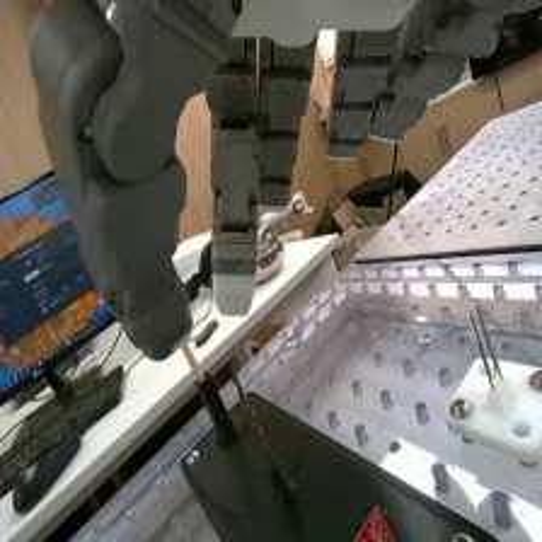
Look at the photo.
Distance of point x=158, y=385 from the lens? Roughly 61.2 cm.
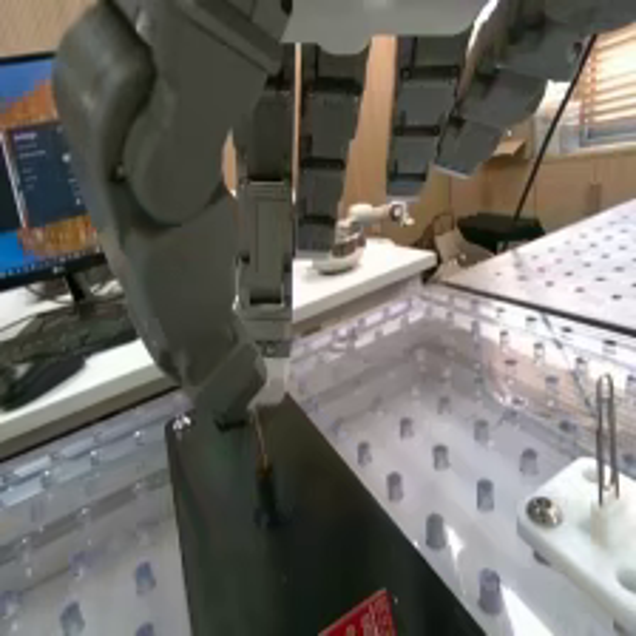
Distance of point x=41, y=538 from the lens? Roughly 18.0 cm.
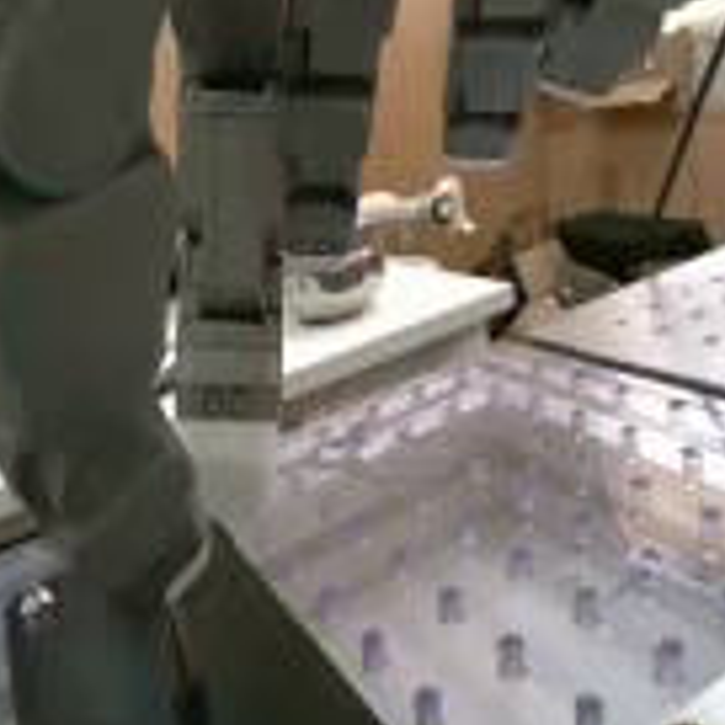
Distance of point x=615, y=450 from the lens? Roughly 26.0 cm.
